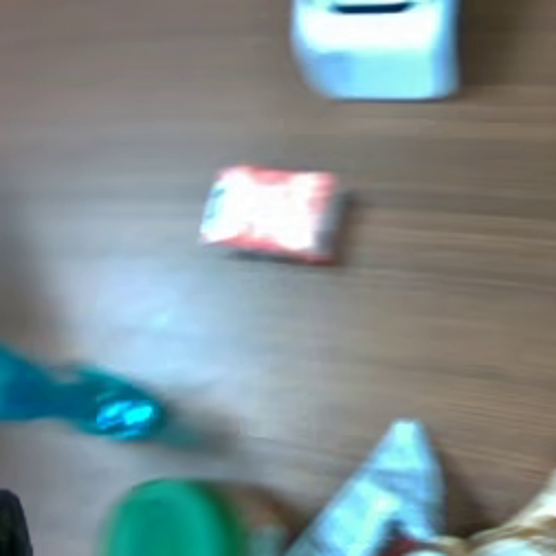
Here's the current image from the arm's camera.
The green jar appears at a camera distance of 33.8 cm.
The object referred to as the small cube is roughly 8.5 cm long.
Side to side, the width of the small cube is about 5.4 cm.
